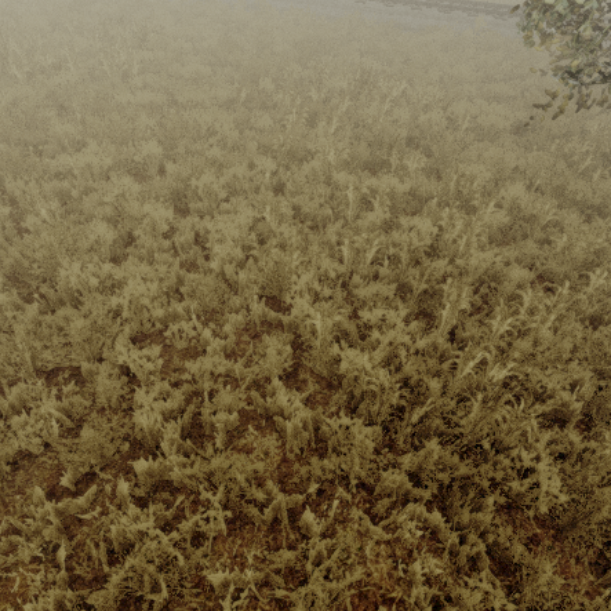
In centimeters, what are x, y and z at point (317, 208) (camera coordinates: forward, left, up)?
(664, -18, 146)

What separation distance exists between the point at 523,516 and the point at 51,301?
206 inches

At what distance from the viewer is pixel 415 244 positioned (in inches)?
237

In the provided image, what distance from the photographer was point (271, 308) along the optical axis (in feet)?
18.1

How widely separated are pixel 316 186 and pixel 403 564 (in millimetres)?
5532

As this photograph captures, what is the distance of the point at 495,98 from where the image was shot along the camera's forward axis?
11109mm

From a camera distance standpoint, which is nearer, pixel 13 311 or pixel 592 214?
pixel 13 311

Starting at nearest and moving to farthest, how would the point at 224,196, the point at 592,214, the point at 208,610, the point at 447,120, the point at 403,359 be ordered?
the point at 208,610 < the point at 403,359 < the point at 224,196 < the point at 592,214 < the point at 447,120

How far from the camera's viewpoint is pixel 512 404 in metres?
4.76

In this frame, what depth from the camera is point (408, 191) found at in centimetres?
707

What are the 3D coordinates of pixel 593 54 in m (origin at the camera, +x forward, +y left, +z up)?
(6.95, -4.51, 3.94)

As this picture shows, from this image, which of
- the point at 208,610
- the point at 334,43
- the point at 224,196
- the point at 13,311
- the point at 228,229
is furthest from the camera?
the point at 334,43

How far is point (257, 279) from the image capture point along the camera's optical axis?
5.25m

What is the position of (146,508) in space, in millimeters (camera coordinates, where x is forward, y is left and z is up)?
(3668, 1325, -1686)

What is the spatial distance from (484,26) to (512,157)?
11562mm

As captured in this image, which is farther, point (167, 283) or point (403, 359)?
point (167, 283)

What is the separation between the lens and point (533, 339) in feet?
15.8

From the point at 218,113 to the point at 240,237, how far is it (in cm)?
358

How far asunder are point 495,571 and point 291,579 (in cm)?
164

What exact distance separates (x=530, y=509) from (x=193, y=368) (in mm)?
3322

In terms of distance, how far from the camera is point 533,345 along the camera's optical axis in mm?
4844

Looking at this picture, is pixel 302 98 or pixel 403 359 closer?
pixel 403 359

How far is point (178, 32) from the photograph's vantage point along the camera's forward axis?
1243 cm
